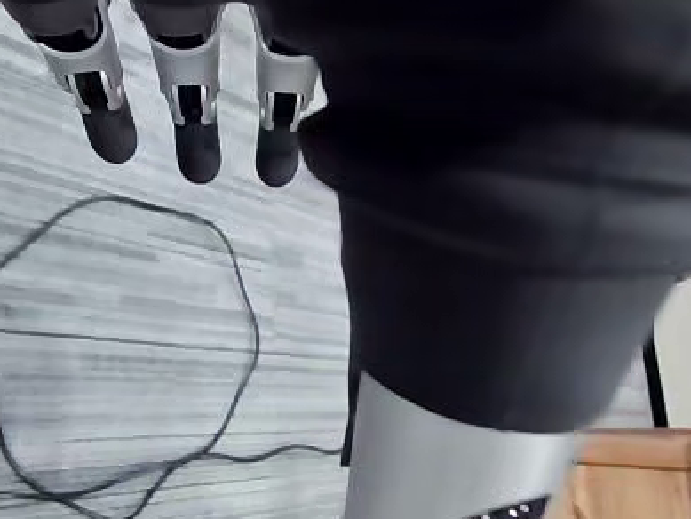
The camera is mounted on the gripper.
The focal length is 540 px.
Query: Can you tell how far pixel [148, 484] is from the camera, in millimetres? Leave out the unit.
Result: 608
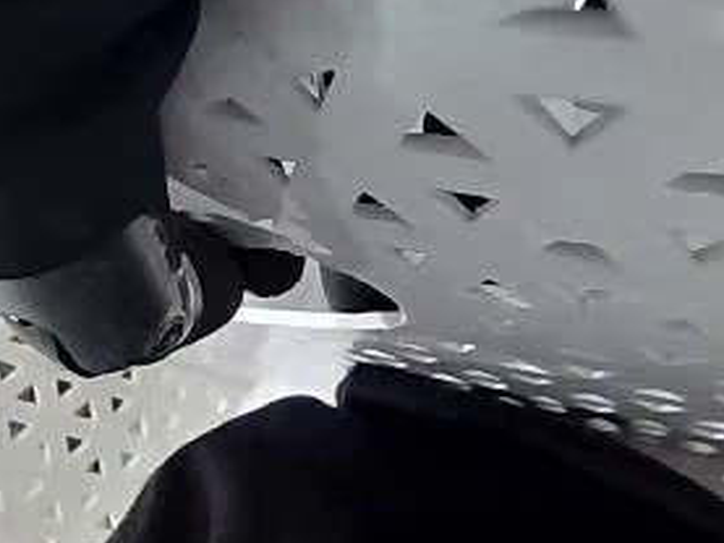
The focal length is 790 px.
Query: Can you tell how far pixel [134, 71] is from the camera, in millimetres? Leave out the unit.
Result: 65
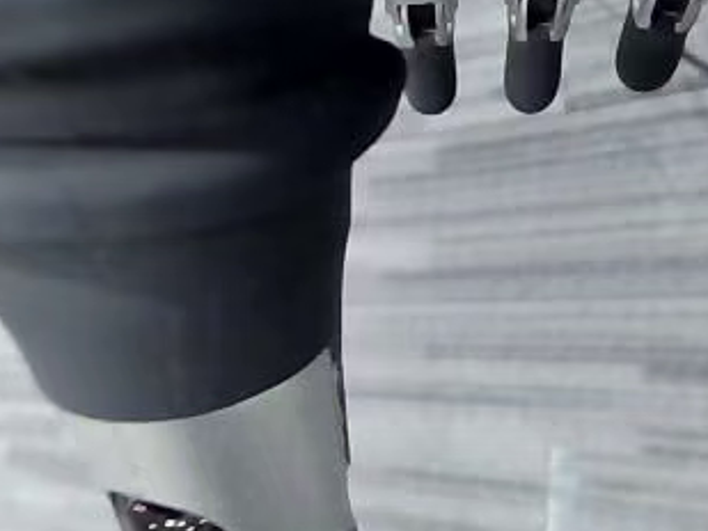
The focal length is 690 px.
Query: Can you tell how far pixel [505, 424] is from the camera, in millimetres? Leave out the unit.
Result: 610
